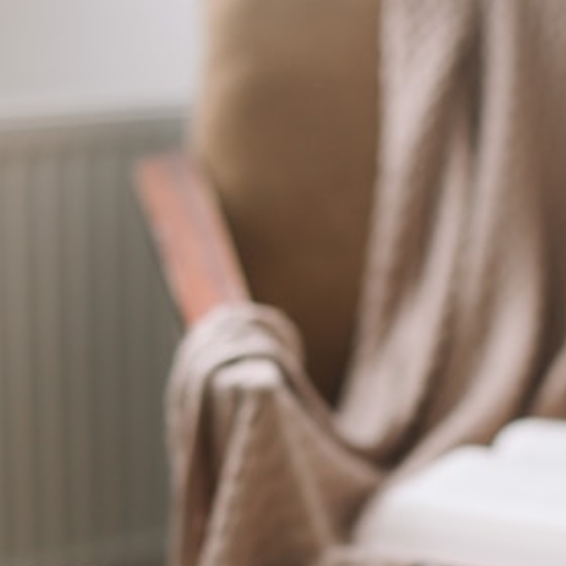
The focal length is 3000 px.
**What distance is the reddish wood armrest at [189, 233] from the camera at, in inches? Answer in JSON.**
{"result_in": 105.0}

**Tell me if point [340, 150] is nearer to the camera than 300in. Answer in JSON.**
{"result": true}

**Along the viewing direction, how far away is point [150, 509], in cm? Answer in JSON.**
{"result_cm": 321.8}

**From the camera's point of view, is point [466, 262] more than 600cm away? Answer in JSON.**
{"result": false}

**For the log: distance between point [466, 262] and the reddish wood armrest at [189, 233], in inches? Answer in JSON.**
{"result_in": 10.2}

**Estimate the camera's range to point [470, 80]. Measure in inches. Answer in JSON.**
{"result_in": 110.1}

